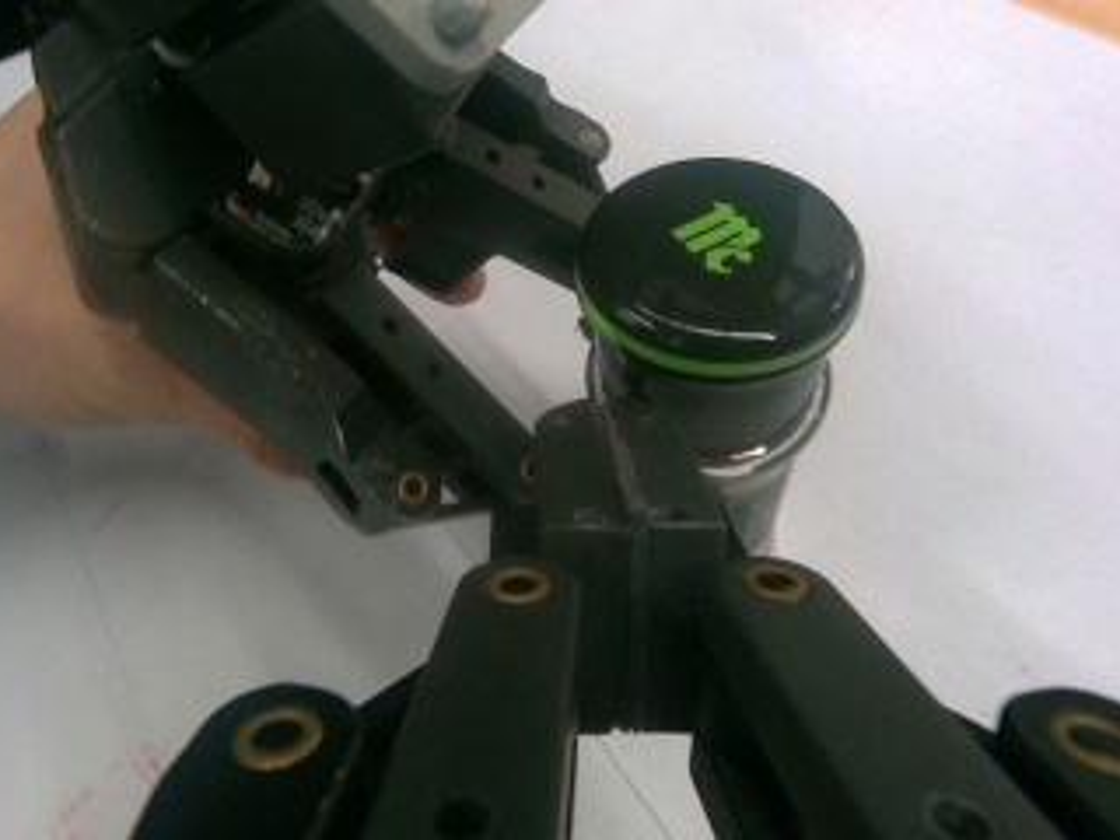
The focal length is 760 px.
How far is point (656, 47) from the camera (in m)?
0.314
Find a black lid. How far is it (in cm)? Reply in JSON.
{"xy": [719, 250], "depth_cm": 10.8}
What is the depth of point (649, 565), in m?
0.077
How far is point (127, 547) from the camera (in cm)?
21.9
